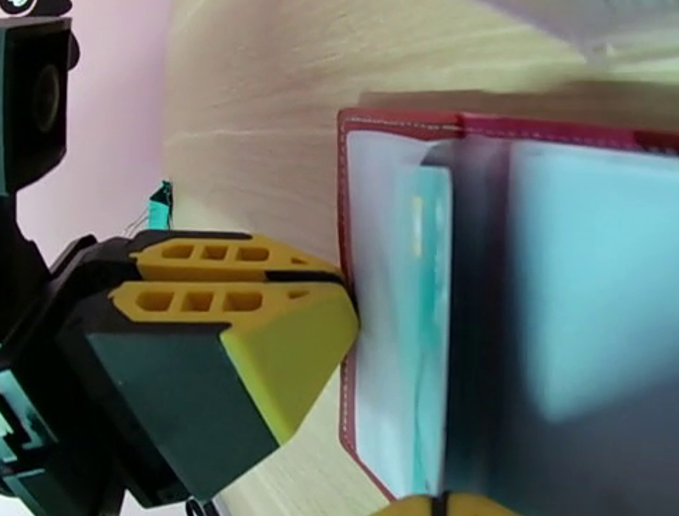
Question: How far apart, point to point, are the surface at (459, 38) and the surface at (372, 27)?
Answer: 4 centimetres

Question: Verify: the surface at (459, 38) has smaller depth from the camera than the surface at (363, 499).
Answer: yes

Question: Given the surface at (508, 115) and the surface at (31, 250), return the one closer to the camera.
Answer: the surface at (508, 115)

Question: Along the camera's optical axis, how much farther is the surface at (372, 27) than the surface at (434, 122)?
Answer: 3 centimetres

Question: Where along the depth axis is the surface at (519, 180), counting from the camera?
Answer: 9 centimetres

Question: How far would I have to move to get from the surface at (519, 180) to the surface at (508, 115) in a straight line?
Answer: 2 centimetres

